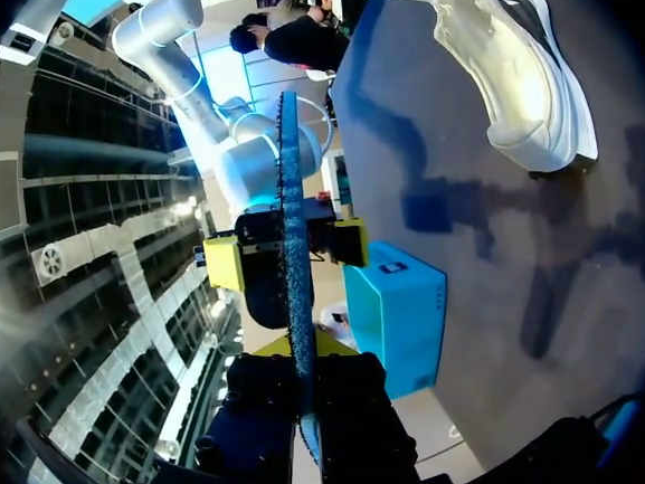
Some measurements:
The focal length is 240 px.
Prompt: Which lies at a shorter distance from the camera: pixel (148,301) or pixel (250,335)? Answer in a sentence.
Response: Depth-wise, of pixel (148,301) and pixel (250,335), the nearer is pixel (250,335).

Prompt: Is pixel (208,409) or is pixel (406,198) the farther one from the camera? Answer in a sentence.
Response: Measured from the camera, the farther of pixel (208,409) and pixel (406,198) is pixel (208,409).

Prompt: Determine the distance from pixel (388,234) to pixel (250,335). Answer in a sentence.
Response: distance from pixel (388,234) to pixel (250,335) is roughly 2.31 m

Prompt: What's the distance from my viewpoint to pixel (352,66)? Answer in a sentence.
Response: The camera sees pixel (352,66) at a depth of 0.58 m.

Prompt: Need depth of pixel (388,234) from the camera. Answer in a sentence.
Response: Along the camera's viewing axis, pixel (388,234) is 0.67 m out.

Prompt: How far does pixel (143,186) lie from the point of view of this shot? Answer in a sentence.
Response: Measured from the camera, pixel (143,186) is 4.15 m away.

